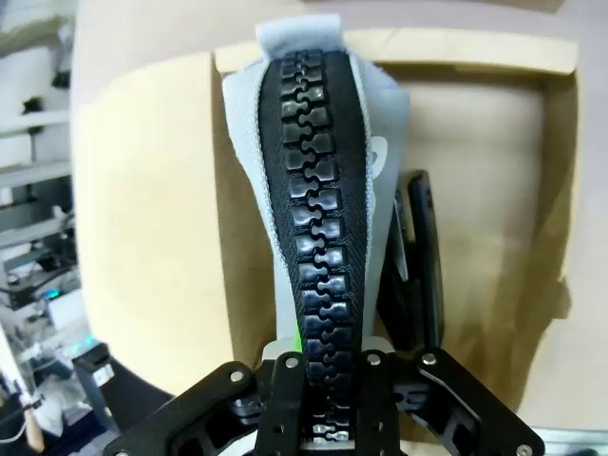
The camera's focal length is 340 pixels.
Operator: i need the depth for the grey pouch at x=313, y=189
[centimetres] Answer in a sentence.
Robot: The z-distance from the camera to the grey pouch at x=313, y=189 is 8.9 centimeters.
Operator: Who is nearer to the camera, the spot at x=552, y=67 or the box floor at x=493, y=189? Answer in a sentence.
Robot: Of the spot at x=552, y=67 and the box floor at x=493, y=189, the camera is closer to the spot at x=552, y=67.
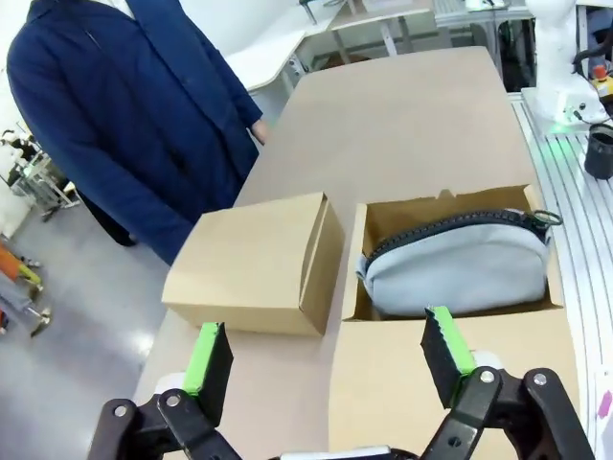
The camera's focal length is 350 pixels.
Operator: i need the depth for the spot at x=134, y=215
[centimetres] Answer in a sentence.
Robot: The z-distance from the camera to the spot at x=134, y=215 is 60.9 centimeters.
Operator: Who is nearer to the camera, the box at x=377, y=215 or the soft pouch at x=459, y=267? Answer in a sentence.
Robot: Of the box at x=377, y=215 and the soft pouch at x=459, y=267, the camera is closer to the soft pouch.
